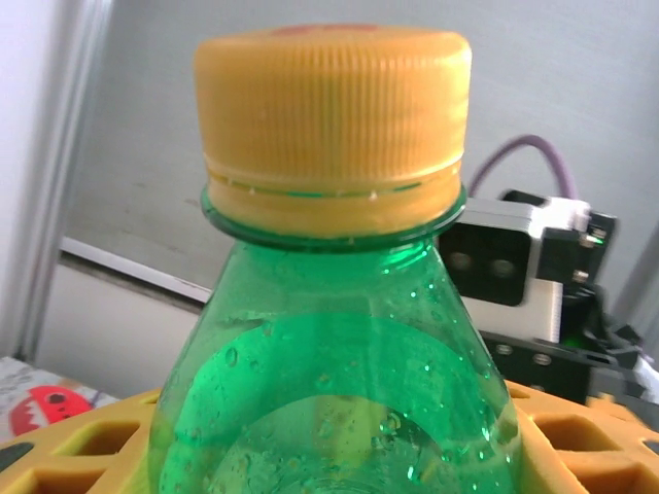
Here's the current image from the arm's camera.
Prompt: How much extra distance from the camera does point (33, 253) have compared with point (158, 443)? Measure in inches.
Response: Roughly 26.7 in.

